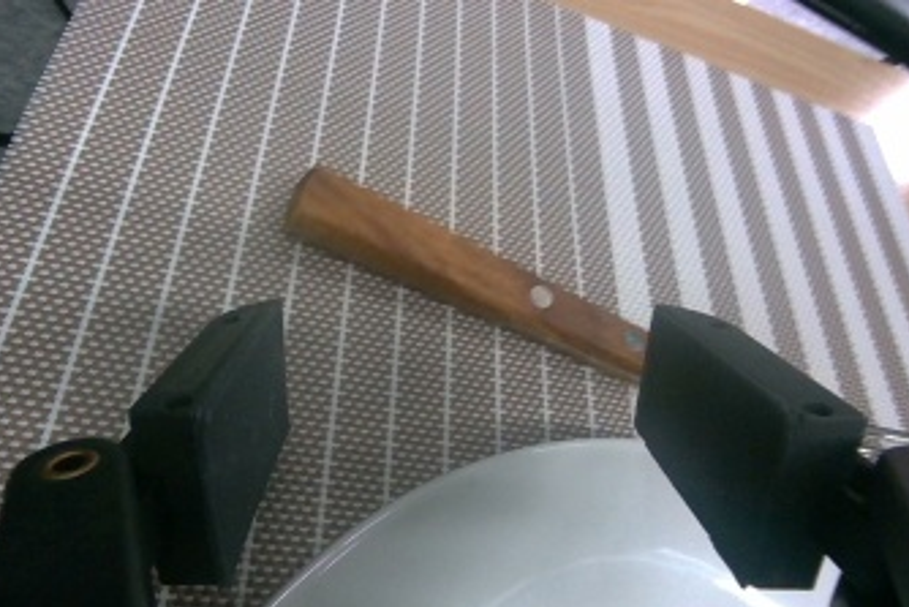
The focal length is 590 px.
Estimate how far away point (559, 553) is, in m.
0.12
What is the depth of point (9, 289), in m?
0.12
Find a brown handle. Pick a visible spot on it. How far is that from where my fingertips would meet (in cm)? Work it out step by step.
Where the fingertips would meet: at (461, 366), depth ≈ 11.4 cm
Brown handle: at (344, 219), depth ≈ 13.4 cm
Forward = object depth − fingertip depth = 13.4 − 11.4 = 2.0 cm
Right of the fingertips ≈ -2.5 cm
Down from the fingertips ≈ -3.2 cm
Distance = √(forward² + right² + down²) = √(2.0² + (-2.5)² + (-3.2)²) = 4.5 cm
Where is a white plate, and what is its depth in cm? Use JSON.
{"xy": [540, 553], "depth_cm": 11.4}
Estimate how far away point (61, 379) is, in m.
0.11
